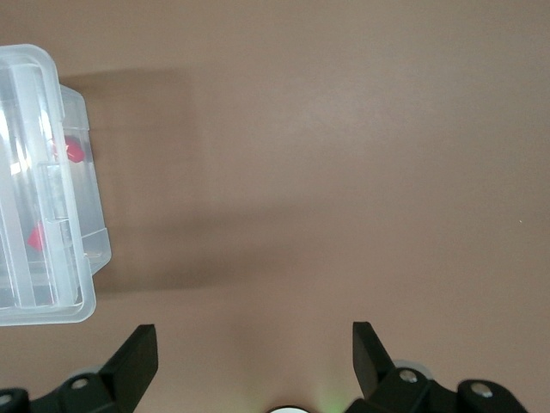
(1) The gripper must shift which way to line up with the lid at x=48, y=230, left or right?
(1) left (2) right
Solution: 1
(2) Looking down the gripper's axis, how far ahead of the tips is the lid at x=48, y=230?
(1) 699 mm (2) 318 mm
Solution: 2
